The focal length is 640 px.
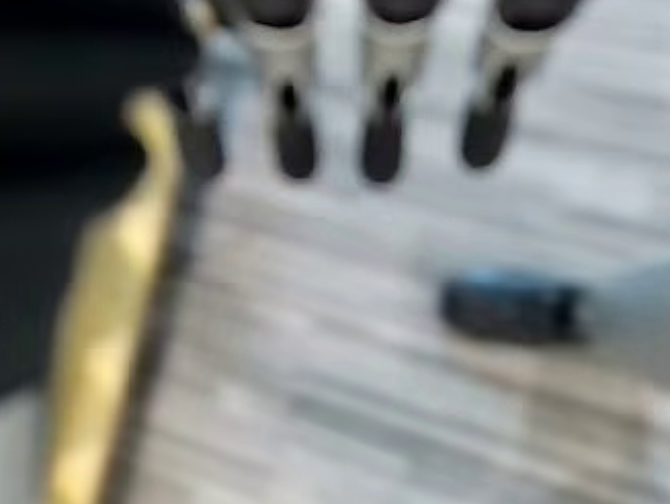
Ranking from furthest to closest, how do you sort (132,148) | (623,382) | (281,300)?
(281,300)
(623,382)
(132,148)

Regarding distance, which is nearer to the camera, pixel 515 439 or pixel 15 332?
pixel 15 332

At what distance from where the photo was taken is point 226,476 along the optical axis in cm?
62.7

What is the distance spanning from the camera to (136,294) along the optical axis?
0.562m

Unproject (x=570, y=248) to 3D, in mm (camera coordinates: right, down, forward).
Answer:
(209, -2, 562)

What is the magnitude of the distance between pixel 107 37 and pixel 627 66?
58.6cm

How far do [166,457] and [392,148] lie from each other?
0.572m

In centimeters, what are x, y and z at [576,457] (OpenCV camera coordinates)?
(21.1, 17.9, 54.5)

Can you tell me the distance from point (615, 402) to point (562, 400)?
44 mm

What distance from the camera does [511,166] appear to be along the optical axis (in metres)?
0.582

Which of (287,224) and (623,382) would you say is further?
(287,224)

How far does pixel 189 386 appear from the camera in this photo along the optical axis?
64.6 cm

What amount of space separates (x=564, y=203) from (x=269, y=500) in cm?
39.1

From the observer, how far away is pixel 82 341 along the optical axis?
1.875 ft

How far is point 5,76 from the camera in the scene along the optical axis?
0.068 metres

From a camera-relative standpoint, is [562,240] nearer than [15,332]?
No

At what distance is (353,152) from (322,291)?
13.7 centimetres

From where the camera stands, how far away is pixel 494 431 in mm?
564

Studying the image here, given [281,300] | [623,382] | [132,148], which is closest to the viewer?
[132,148]

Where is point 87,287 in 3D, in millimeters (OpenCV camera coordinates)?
(-217, 32, 576)

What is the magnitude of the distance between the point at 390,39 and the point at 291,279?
0.507 m

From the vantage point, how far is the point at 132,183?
9.4 cm

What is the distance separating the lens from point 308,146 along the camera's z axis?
158 mm
